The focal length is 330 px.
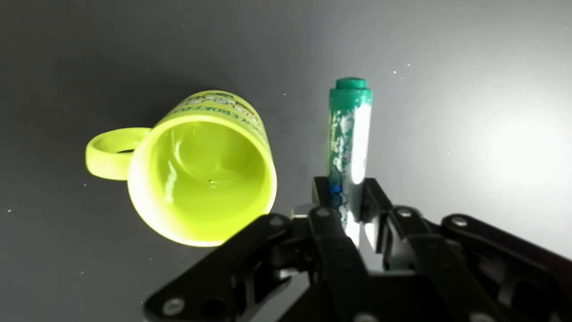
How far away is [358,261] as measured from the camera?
9.2 centimetres

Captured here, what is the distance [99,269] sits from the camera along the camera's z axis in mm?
316

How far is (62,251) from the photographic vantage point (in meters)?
0.305

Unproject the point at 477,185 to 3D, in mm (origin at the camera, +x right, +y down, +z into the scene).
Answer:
(191, 23, 330)

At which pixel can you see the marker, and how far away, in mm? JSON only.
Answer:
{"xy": [351, 130], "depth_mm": 148}

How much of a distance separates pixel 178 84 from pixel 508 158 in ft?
1.032

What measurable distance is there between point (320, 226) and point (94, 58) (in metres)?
0.228

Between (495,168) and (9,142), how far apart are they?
0.435 metres

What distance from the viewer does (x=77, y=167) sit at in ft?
0.911

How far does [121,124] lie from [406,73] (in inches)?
9.50

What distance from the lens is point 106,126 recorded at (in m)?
0.268

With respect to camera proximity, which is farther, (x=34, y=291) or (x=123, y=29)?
(x=34, y=291)

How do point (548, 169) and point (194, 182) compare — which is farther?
point (548, 169)

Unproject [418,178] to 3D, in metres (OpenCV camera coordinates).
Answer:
(0.127, 0.015, 0.319)

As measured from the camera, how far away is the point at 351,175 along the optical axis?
155 mm

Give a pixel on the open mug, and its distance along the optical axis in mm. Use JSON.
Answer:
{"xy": [205, 183], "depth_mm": 272}

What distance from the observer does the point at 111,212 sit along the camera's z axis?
0.296m

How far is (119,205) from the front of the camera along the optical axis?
0.967 ft

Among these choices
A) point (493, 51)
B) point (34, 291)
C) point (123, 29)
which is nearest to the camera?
point (123, 29)
